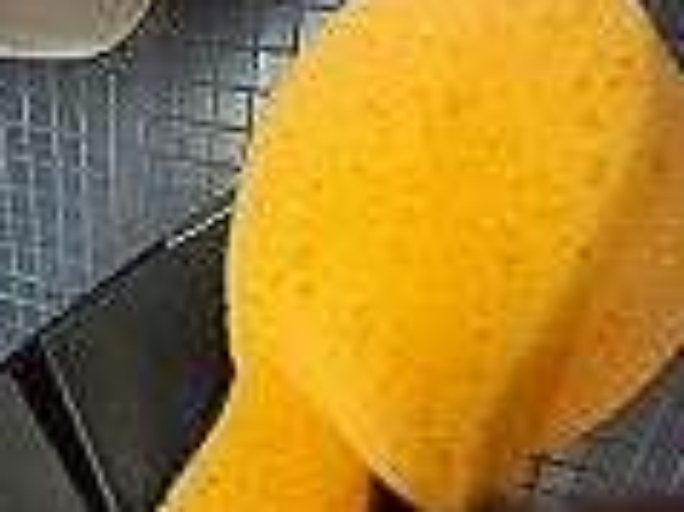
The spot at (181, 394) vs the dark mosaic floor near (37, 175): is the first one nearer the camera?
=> Yes
